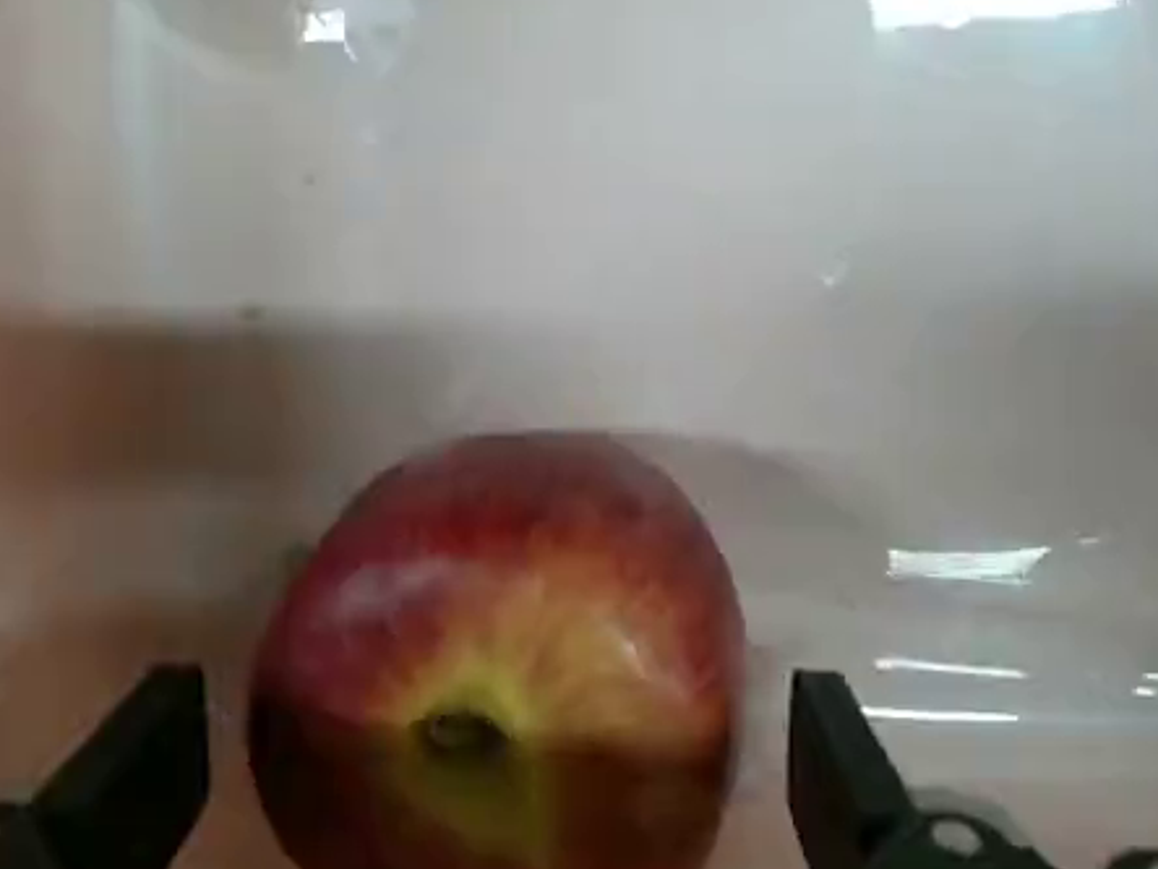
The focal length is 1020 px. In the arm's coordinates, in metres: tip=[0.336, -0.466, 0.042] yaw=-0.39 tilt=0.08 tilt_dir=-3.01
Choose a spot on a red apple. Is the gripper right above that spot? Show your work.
Red apple: pixel (502, 682)
Where the gripper would land: (503, 687)
Gap right in the image ≈ 0.004 m
Gap up in the image ≈ 0.012 m
Image right, in the arm's axes = (cos(yaw), sin(yaw)) = (cos(-0.39), sin(-0.39)) = (0.925, -0.380)
Image up, in the arm's axes = (-sin(yaw), cos(yaw)) = (0.380, 0.925)
Move = gap right * image right + gap up * image up = 0.004 * (0.925, -0.380) + 0.012 * (0.380, 0.925) = (0.008, 0.010) m
New position = tip + move = (0.336, -0.466) + (0.008, 0.010) = (0.344, -0.456) m
Distance to move = sqrt(0.008^2 + 0.010^2) = 0.013 m
Lined up (within 0.02 m)? 0.013 < 0.02, so yes
